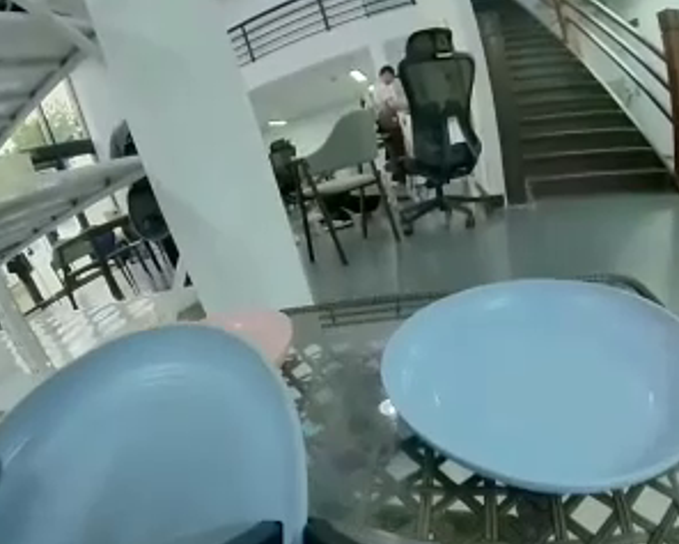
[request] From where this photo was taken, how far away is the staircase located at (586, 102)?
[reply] The depth is 285.9cm.
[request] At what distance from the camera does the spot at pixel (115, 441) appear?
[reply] That's 13.0cm.
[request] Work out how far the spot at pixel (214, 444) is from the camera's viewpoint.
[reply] The camera is 12.5cm from the spot at pixel (214, 444).
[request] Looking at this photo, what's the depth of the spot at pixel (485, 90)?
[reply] Looks like 221.4cm.
